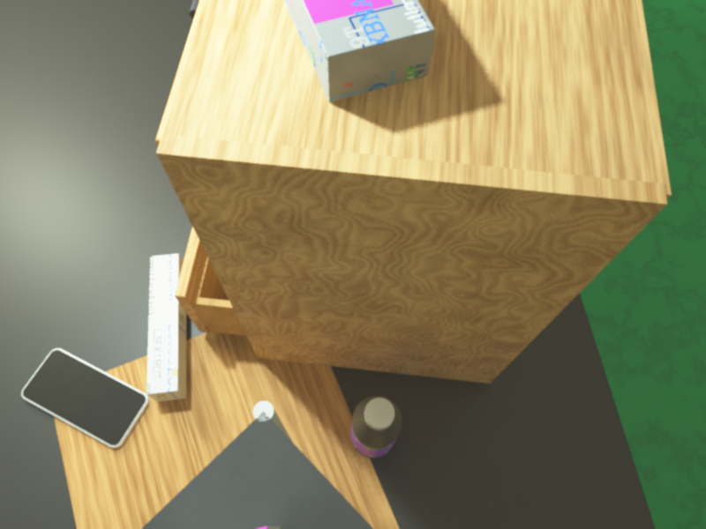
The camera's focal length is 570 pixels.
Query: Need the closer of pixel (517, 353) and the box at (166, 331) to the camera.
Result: Pixel (517, 353).
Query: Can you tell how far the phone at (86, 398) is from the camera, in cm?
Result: Approximately 71.3 cm.
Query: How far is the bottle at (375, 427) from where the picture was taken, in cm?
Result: Approximately 56.2 cm.
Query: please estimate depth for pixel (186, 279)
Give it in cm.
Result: Approximately 63.8 cm.
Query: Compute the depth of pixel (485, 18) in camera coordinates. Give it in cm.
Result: Approximately 39.6 cm.
